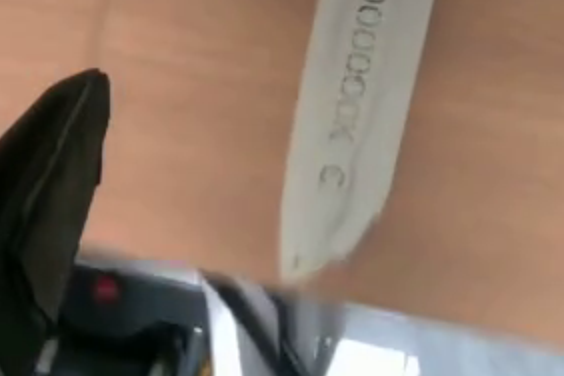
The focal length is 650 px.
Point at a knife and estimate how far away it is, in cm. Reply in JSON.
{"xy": [363, 91], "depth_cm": 26.5}
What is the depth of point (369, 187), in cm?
27.1
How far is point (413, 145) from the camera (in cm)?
27.6
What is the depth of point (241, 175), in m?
0.278
